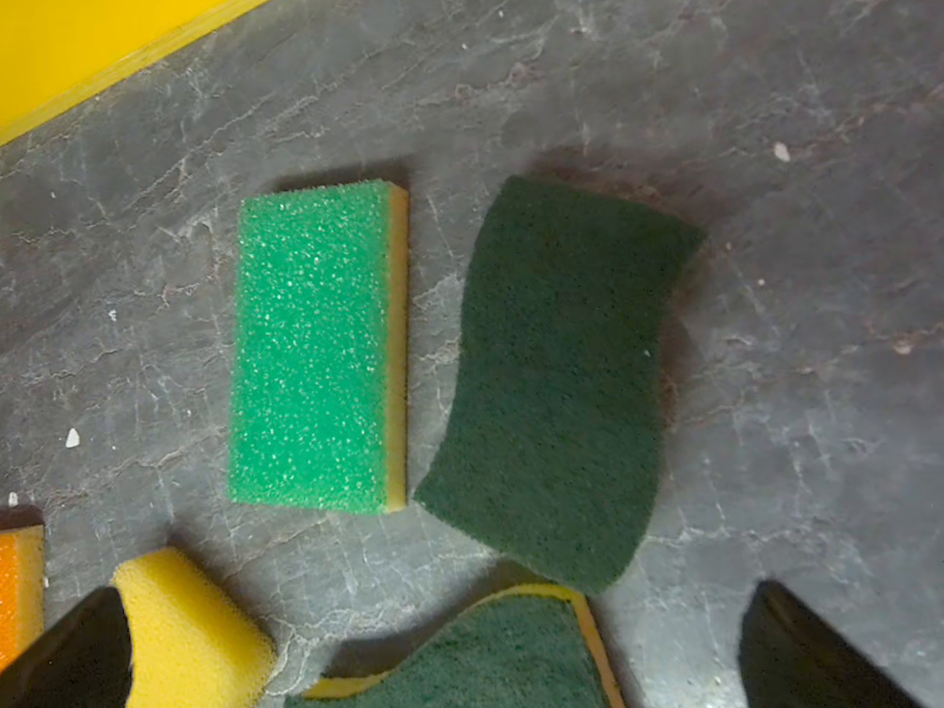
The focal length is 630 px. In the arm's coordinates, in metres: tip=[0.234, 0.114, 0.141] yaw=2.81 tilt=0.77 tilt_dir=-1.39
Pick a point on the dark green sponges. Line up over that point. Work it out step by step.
Dark green sponges: pixel (561, 382)
Where the gripper would land: (573, 509)
Error right in the image: about -0.002 m
Error up in the image: about 0.035 m
Image right, in the arm's axes = (cos(yaw), sin(yaw)) = (cos(2.81), sin(2.81)) = (-0.946, 0.326)
Image up, in the arm's axes = (-sin(yaw), cos(yaw)) = (-0.326, -0.946)
Move = error right * image right + error up * image up = -0.002 * (-0.946, 0.326) + 0.035 * (-0.326, -0.946) = (-0.010, -0.034) m
Goal = tip + move = (0.234, 0.114) + (-0.010, -0.034) = (0.224, 0.080) m
Distance to move = sqrt((-0.010)^2 + (-0.034)^2) = 0.035 m
Already lined up (within 0.02 m)? 0.035 >= 0.02, so no
